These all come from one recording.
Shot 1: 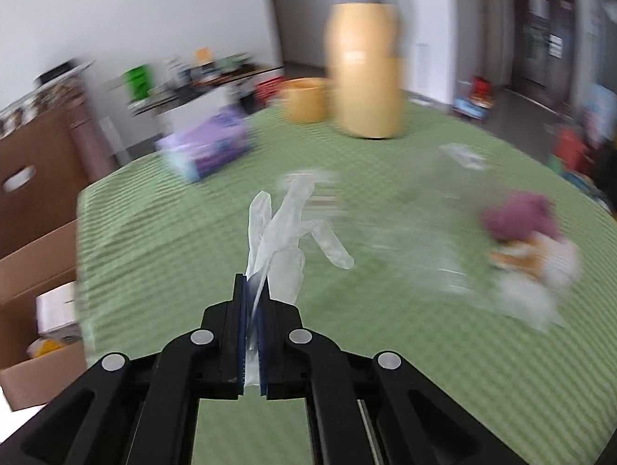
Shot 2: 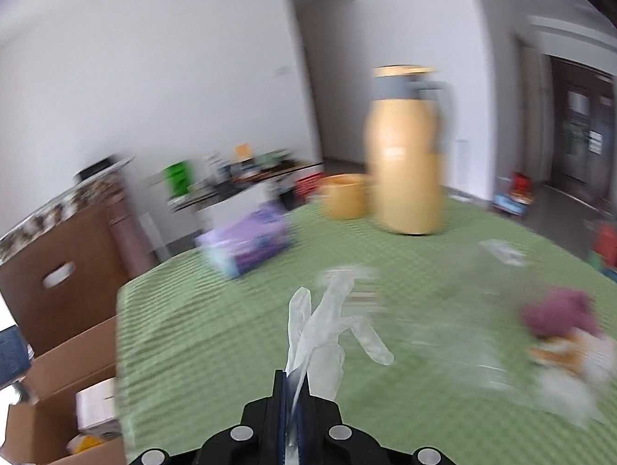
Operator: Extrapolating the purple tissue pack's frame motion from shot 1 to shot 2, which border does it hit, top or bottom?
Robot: bottom
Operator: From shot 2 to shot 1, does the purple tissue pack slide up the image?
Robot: yes
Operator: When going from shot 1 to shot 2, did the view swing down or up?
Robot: up
